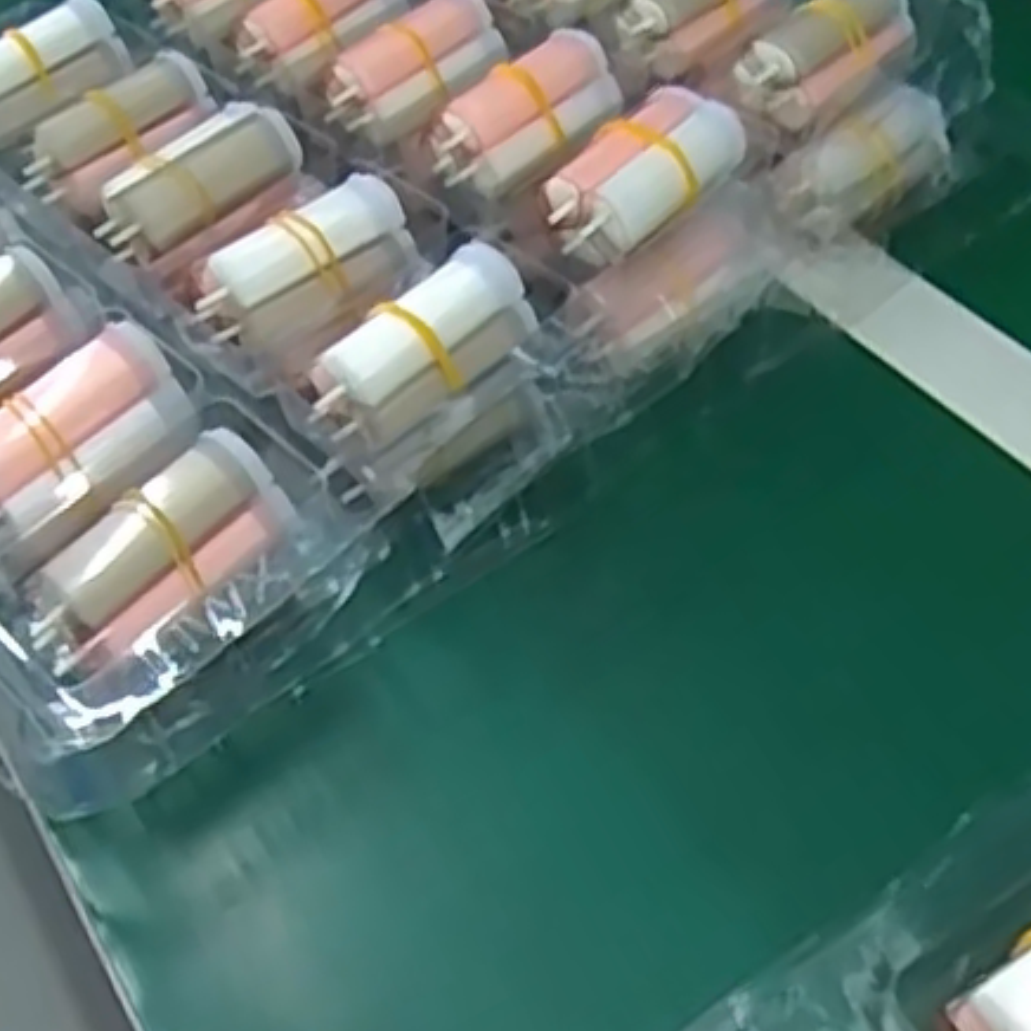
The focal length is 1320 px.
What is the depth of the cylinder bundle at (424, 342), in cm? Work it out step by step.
Opposite edges: (316, 410), (517, 269)
Real span ≈ 6.9 cm
Span in the image = √((517 - 316)² + (410 - 269)²) = 246 px
Distance from the camera = focal length · real span / span in the image = 1320 · 6.9 / 246 = 37.0 cm
